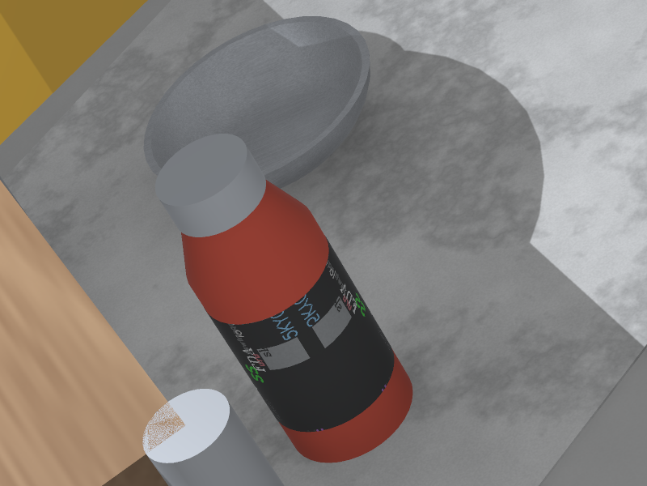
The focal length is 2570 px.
### Please determine how far apart the bottle near (x=283, y=302) and the bowl near (x=269, y=96) are. No need to be exact. Tell me briefly.
They're about 207 millimetres apart.

### Depth reading at the bottle near (x=283, y=302)? No need to be exact. Tell me briefly.
Close to 758 millimetres.

### Pixel (x=343, y=138) and pixel (x=163, y=431): which one is nearer to the camera? Tell me briefly.
Pixel (x=163, y=431), it seems.

### How far is the bowl near (x=269, y=96) from where the picture was taken? No need to be exact. Tell me briefly.
Maybe 951 millimetres.

### distance camera pixel (x=167, y=44)
No need to be exact. Tell me briefly.
That's 1017 millimetres.

### What distance separates pixel (x=174, y=265) from the camera? No need to be exact. Tell me briefly.
Roughly 911 millimetres.

### I'd like the distance from the camera to pixel (x=220, y=127). No need to be exact. Tell me briefly.
It's roughly 949 millimetres from the lens.

